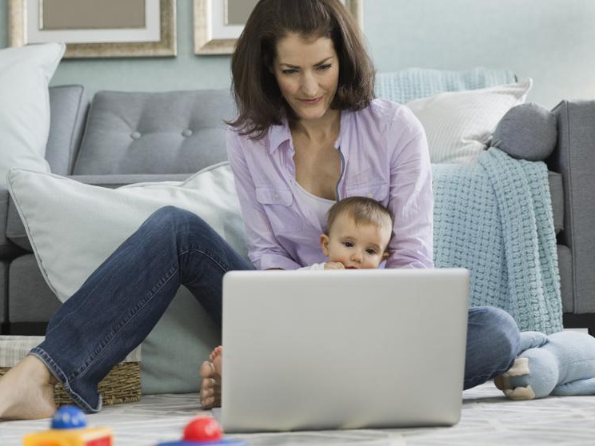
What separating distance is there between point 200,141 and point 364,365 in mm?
1733

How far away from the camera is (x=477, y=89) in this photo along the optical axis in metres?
2.72

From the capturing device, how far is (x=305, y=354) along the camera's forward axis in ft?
3.50

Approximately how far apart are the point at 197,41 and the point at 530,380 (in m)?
1.98

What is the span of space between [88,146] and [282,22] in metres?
1.41

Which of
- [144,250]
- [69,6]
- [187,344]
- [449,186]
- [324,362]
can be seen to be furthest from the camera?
[69,6]

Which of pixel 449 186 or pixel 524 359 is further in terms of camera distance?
pixel 449 186

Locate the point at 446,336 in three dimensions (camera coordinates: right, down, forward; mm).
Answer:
(189, 143, 1079)

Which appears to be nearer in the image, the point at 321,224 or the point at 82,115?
the point at 321,224

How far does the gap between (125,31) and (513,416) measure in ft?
7.44

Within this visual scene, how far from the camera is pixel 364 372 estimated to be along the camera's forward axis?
108 cm

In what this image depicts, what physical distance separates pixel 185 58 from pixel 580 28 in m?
1.41

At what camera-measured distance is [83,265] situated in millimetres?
1772

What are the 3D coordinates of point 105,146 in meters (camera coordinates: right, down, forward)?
(-0.63, -0.25, 2.80)

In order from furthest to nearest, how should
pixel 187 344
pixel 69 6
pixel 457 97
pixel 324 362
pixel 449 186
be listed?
1. pixel 69 6
2. pixel 457 97
3. pixel 449 186
4. pixel 187 344
5. pixel 324 362

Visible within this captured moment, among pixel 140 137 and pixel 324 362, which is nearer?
pixel 324 362

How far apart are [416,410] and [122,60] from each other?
2318 millimetres

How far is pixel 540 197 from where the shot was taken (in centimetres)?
203

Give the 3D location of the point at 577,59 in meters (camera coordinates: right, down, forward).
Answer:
(0.99, -0.58, 3.01)

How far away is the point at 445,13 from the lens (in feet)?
10.1

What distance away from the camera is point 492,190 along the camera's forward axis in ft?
6.78

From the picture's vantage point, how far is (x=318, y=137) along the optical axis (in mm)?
1714

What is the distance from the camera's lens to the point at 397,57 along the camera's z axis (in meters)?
3.09
